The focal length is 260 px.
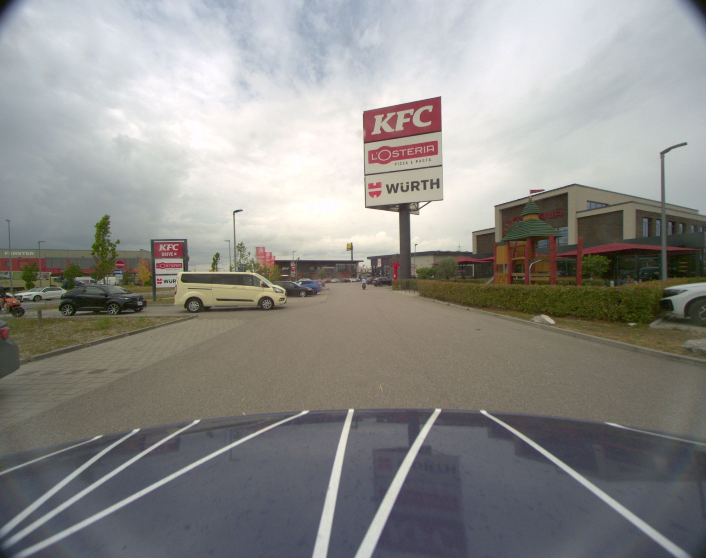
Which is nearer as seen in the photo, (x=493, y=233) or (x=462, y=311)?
(x=462, y=311)

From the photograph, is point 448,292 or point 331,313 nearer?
point 331,313

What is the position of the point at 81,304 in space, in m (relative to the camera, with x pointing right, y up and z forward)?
(-12.41, -1.17, 11.68)

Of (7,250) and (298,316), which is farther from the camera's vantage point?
(7,250)

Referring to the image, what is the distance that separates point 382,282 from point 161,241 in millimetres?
31687

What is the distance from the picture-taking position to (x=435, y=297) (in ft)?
51.3

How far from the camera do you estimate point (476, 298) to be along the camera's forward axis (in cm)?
1106

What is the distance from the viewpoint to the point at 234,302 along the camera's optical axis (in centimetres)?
1254

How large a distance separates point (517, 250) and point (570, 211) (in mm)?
15054

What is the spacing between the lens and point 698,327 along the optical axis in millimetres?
6596

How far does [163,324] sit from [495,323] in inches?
488

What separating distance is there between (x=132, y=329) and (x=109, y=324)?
64cm

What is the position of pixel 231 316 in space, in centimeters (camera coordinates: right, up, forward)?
(-567, -173, 1189)

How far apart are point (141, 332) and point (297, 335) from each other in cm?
550

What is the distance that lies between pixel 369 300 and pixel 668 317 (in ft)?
43.3

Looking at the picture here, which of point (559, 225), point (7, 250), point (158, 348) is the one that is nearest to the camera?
point (158, 348)

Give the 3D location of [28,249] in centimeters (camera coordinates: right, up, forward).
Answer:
(-9415, 846, 7419)

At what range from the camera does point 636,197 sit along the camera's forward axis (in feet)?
92.3

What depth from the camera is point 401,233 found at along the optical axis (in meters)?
28.7

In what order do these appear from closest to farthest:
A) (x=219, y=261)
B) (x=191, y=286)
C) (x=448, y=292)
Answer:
1. (x=191, y=286)
2. (x=448, y=292)
3. (x=219, y=261)

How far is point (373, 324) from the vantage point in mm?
8870

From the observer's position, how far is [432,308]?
12.9 m

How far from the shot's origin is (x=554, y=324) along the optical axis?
813cm
